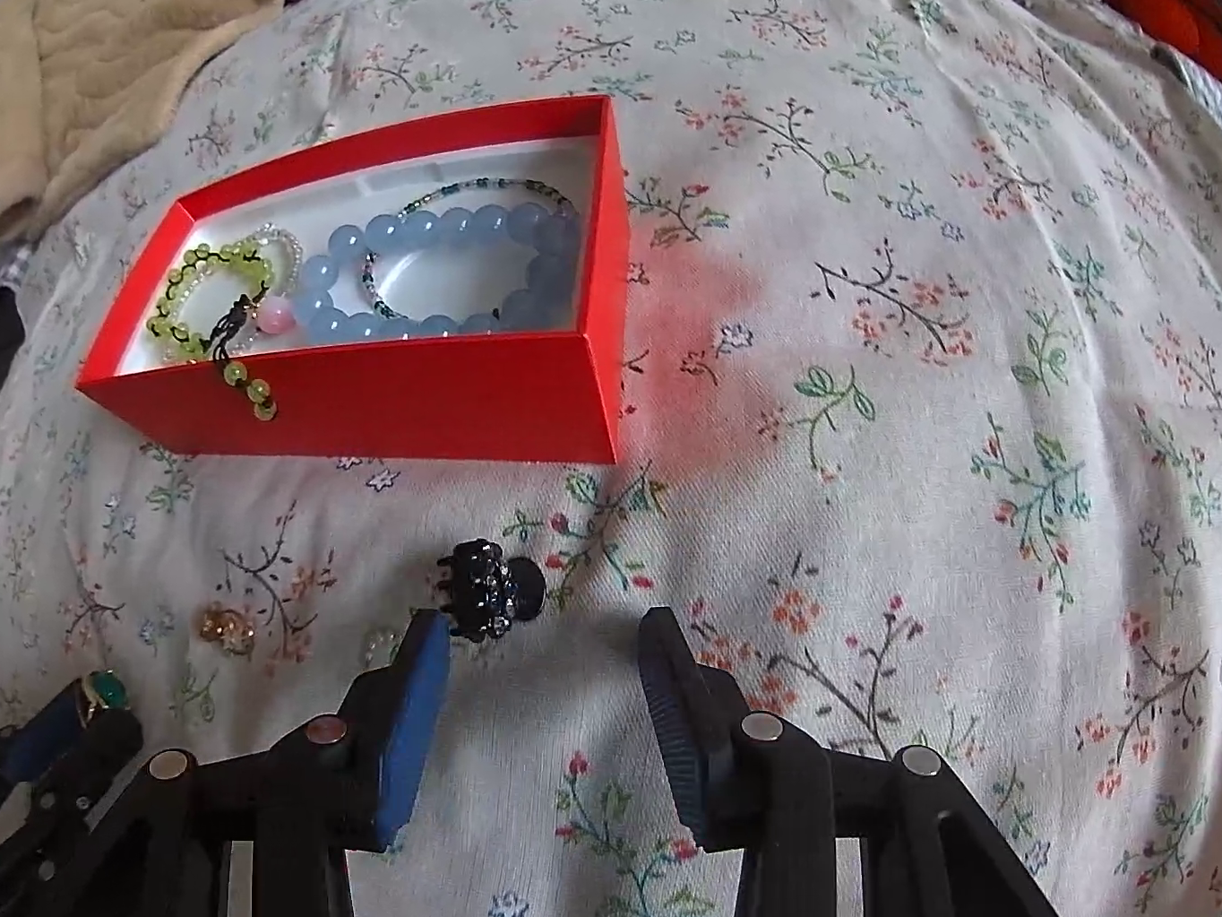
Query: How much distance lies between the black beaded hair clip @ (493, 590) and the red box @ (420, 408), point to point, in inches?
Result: around 2.0 in
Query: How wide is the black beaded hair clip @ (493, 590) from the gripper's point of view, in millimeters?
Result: around 26 mm
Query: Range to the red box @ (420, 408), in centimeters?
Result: around 13.6 cm
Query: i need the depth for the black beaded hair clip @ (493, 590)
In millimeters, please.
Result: around 139 mm
